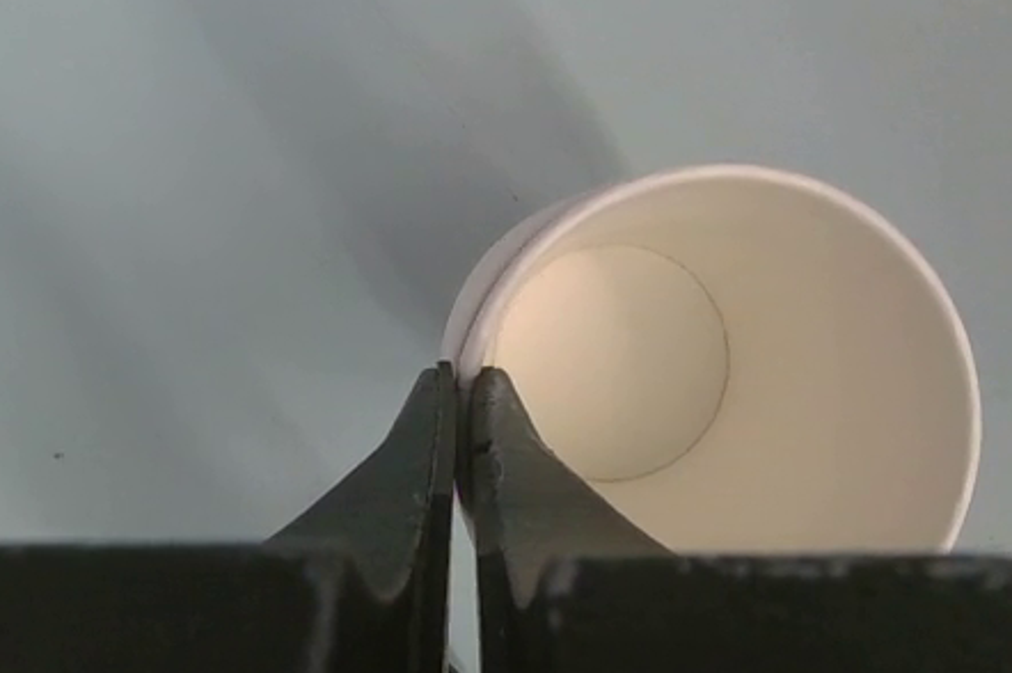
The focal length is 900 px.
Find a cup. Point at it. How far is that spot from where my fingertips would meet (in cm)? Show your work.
Where the fingertips would meet: at (464, 388), depth ≈ 14.9 cm
Cup: at (724, 342), depth ≈ 21.9 cm
Forward = object depth - fingertip depth = 21.9 - 14.9 = 7.0 cm
Right of the fingertips ≈ 6.3 cm
Down from the fingertips ≈ -0.3 cm
Total distance = √(forward² + right² + down²) = √(7.0² + 6.3² + (-0.3)²) = 9.4 cm
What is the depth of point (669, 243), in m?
0.21
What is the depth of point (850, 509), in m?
0.17
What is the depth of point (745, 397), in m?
0.21
